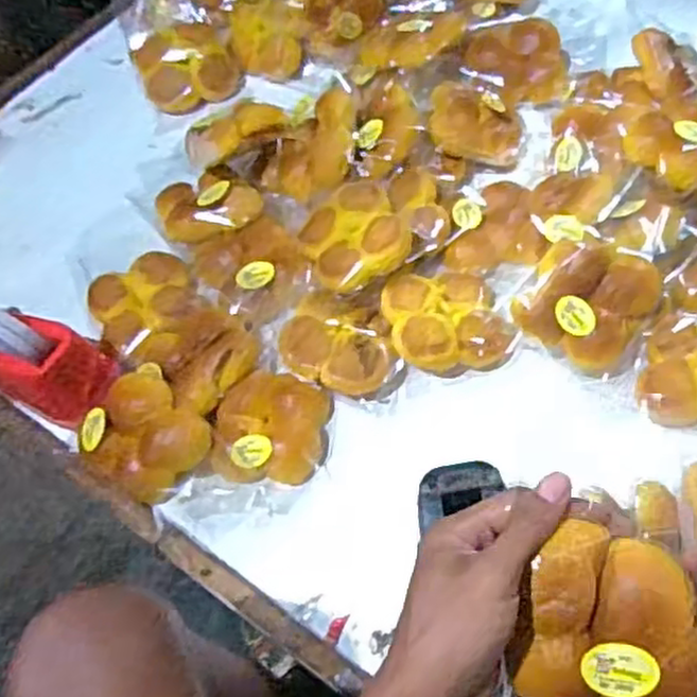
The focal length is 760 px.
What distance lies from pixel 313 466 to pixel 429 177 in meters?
0.319

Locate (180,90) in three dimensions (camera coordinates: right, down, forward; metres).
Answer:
(-0.199, -0.316, 0.984)

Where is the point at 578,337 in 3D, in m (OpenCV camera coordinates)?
(0.207, -0.009, 0.656)

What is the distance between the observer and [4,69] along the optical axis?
108.8cm

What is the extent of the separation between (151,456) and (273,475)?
109 mm

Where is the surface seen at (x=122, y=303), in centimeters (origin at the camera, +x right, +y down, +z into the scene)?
(-22.6, -4.5, 83.1)

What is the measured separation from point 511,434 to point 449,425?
62mm

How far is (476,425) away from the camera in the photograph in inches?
28.82

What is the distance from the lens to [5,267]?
0.920 meters

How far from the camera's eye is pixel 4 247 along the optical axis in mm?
950

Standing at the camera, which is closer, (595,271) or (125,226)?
(595,271)

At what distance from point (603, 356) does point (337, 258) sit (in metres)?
0.274

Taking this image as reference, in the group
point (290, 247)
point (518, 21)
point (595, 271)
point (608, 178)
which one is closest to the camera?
point (595, 271)

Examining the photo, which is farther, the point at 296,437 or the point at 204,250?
the point at 204,250

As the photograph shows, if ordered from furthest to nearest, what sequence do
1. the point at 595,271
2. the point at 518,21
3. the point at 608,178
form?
the point at 518,21 > the point at 608,178 > the point at 595,271

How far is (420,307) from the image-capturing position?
725mm

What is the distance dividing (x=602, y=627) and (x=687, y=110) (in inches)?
22.86

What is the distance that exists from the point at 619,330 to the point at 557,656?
35.5 centimetres

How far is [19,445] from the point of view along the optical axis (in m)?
1.065

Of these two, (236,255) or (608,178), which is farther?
(236,255)

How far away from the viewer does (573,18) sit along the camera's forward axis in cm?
94.4

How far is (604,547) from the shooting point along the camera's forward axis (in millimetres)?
372

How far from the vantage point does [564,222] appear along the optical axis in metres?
0.705
